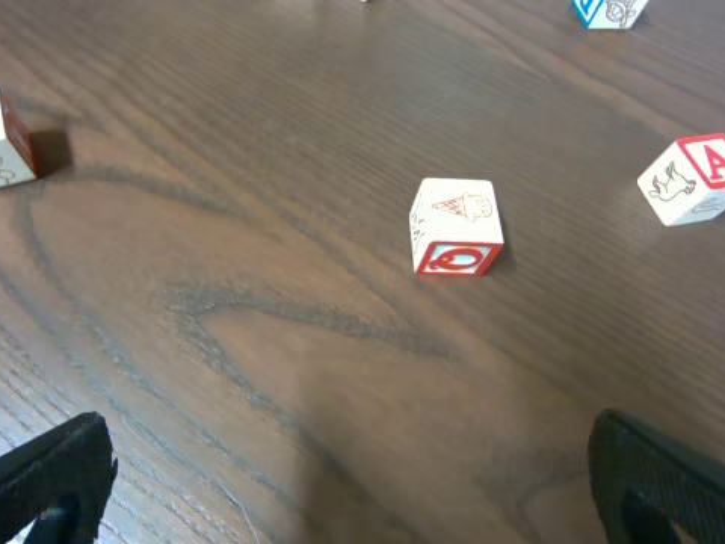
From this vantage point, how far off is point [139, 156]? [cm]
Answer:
22.4
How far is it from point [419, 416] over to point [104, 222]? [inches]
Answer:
6.0
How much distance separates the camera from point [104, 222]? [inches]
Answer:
8.1
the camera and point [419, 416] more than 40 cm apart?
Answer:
no
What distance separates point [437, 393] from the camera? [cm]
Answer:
19.0
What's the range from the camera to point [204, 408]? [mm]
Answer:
176
